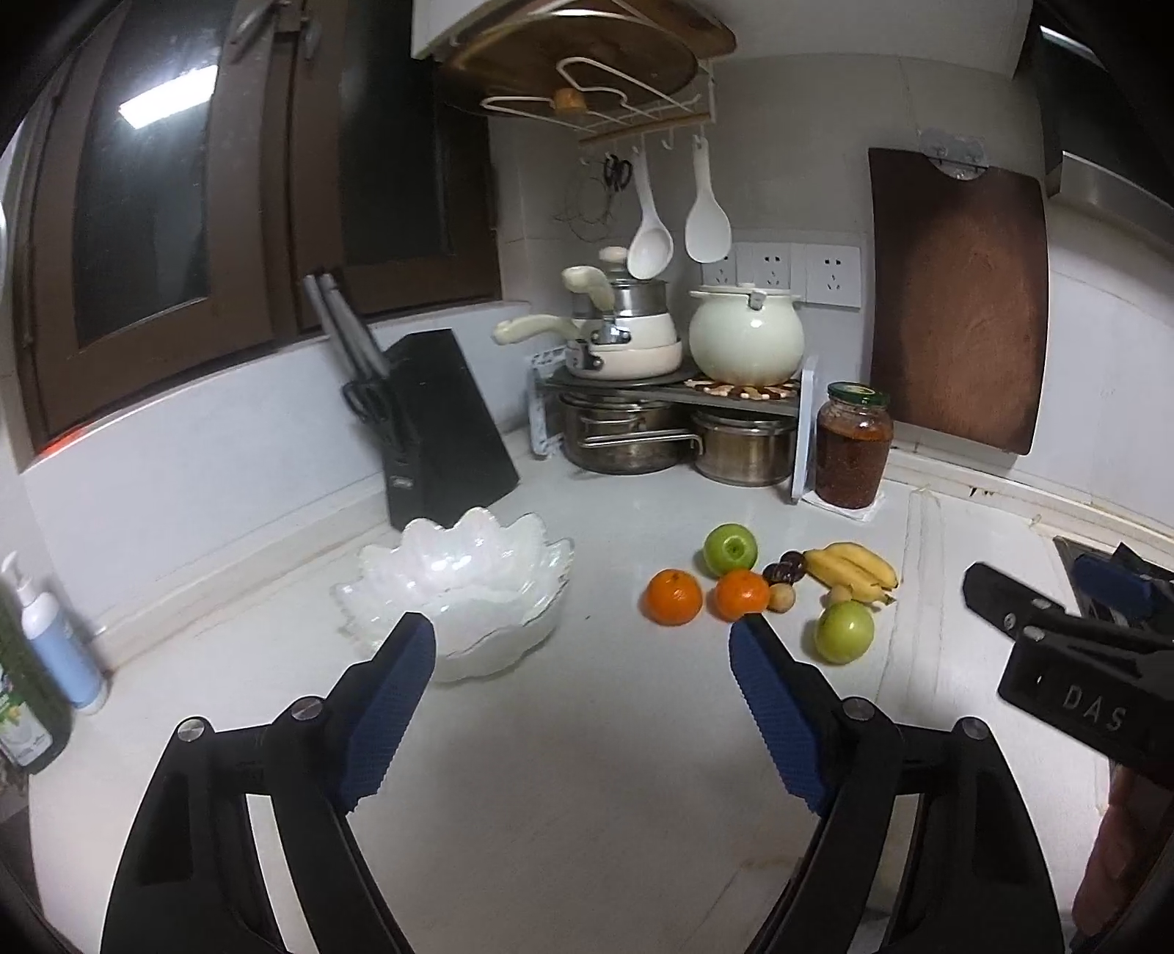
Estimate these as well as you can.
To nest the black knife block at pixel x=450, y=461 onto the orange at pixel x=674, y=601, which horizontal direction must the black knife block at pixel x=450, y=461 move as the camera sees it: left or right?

Right.

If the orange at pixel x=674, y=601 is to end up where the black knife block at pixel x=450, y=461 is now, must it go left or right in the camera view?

Left.

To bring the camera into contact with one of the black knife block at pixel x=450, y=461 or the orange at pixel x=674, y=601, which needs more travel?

The black knife block.

